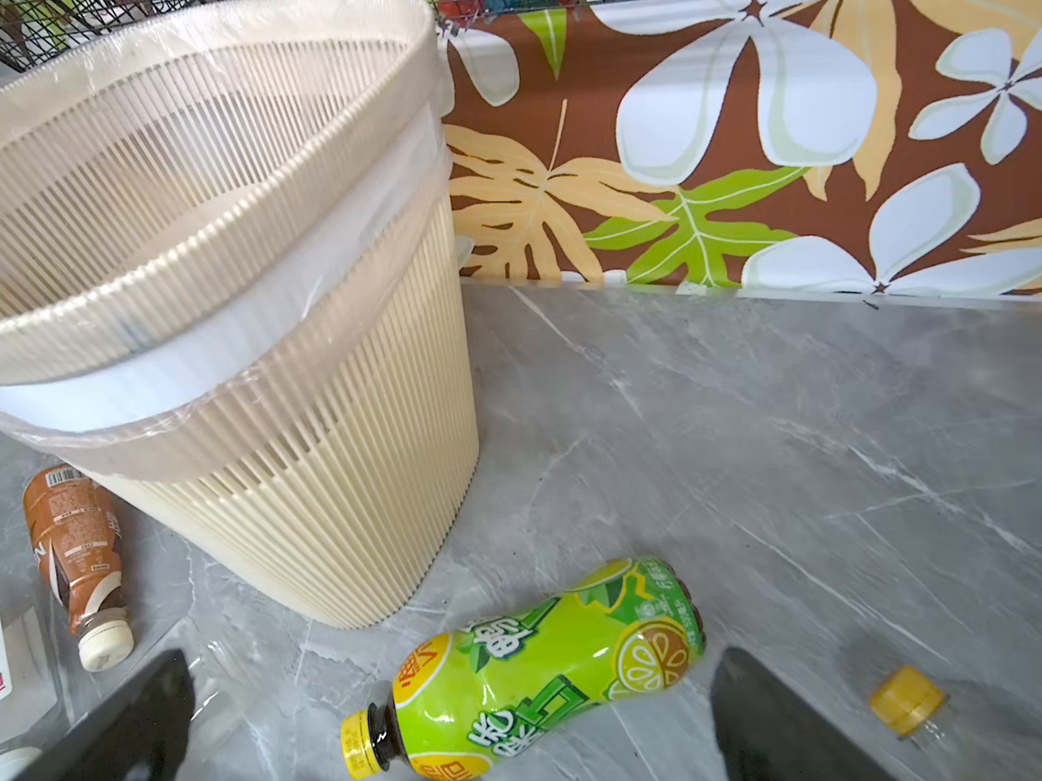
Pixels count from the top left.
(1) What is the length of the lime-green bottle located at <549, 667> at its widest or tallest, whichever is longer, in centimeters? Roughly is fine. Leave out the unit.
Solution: 21
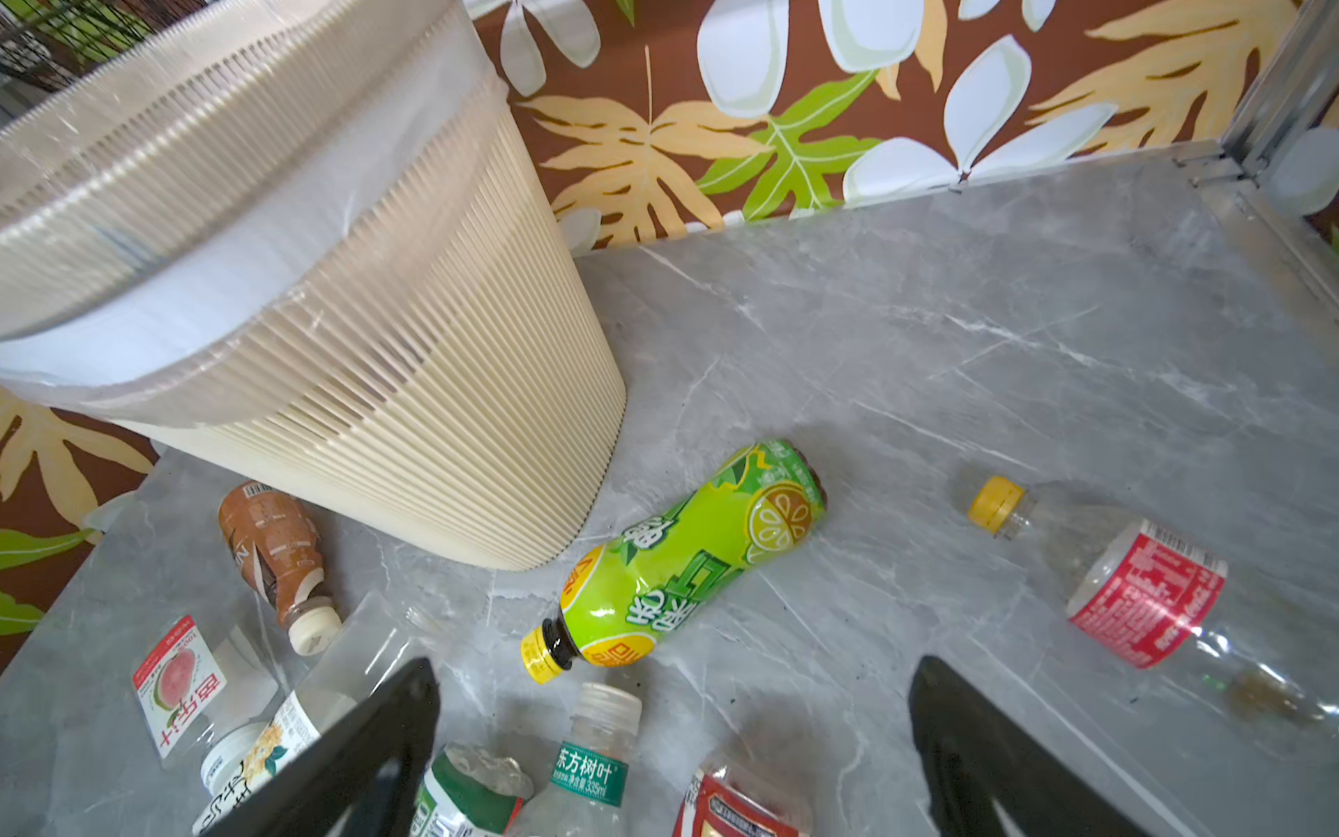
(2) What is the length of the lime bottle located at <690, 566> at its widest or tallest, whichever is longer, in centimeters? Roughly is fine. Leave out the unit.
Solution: 21
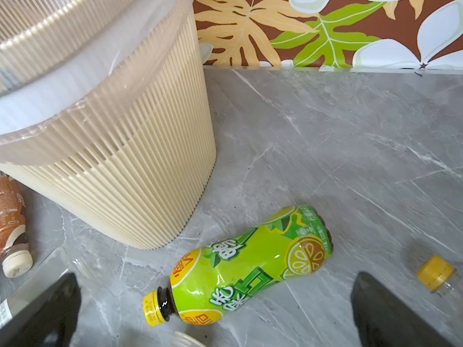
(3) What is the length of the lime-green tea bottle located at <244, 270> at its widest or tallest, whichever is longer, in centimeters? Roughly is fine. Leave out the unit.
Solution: 21
